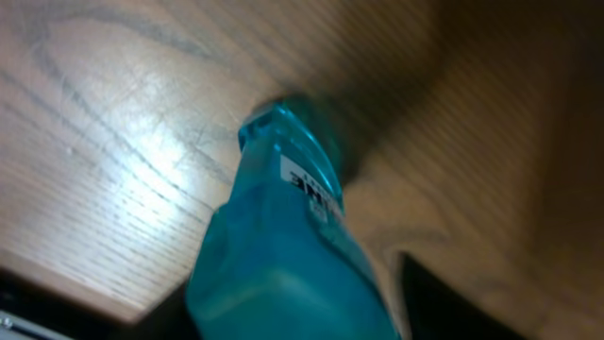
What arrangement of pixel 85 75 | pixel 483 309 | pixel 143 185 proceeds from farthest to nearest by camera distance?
pixel 483 309
pixel 143 185
pixel 85 75

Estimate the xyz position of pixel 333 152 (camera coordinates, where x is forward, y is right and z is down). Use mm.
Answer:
(188, 21, -10)

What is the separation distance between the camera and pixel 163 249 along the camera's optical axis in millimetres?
206

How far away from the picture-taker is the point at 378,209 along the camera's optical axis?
0.677ft

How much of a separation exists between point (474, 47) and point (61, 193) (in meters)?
0.257

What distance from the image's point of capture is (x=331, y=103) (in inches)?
6.94

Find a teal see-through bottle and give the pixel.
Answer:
[284,255]

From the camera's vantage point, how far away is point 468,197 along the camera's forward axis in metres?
0.208

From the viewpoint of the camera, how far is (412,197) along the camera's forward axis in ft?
0.672

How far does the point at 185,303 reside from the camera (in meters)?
0.069

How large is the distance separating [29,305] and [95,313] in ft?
0.129

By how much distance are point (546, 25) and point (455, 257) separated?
15.9cm

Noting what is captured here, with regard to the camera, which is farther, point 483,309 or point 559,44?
point 483,309

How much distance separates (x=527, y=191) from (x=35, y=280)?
0.344 meters

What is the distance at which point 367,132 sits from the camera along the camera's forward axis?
7.28 inches

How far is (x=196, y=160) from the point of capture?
18.3 centimetres

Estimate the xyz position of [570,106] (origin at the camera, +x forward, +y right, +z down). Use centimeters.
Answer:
(18.8, 16.9, -3.9)

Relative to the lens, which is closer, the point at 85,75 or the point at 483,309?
the point at 85,75
